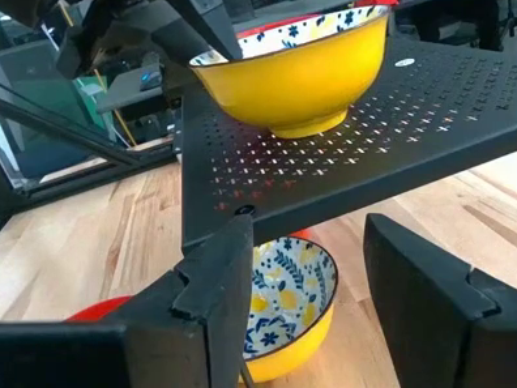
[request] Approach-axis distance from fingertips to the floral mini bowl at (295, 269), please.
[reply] 18.4 cm
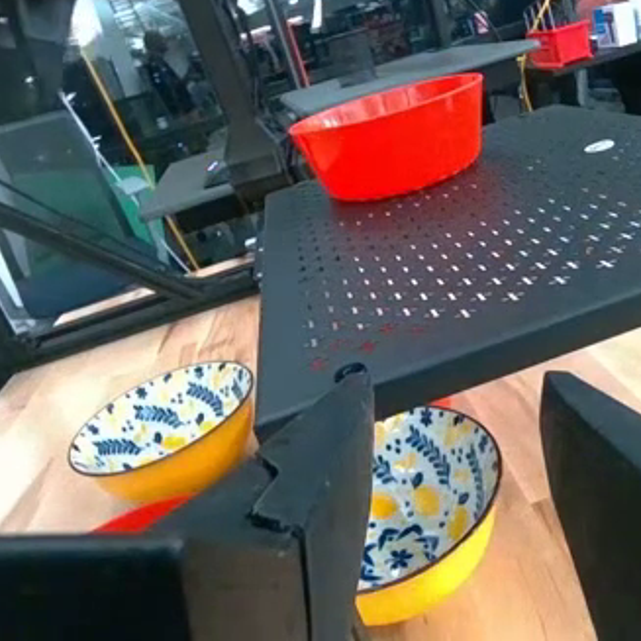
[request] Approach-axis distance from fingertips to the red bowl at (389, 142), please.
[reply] 25.7 cm
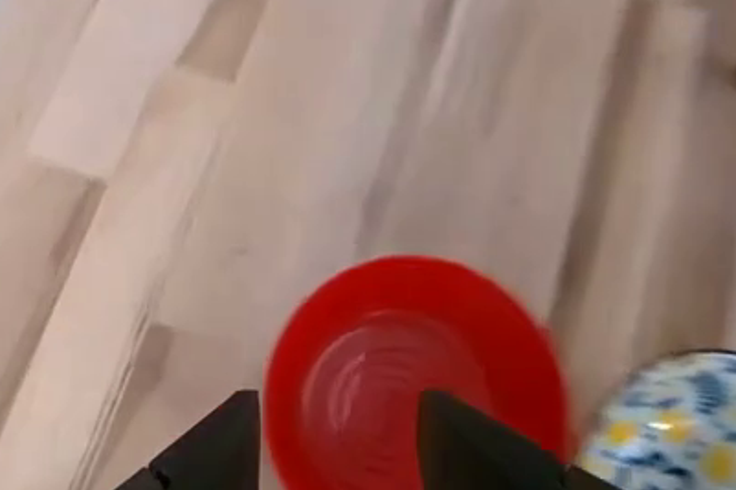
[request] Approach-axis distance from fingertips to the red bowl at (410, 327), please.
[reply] 16.0 cm
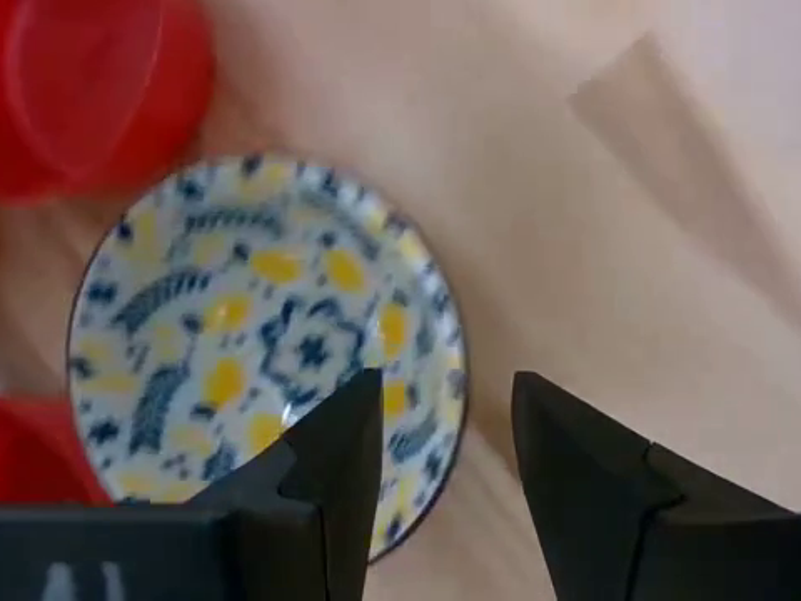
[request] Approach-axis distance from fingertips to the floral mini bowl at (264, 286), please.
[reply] 8.7 cm
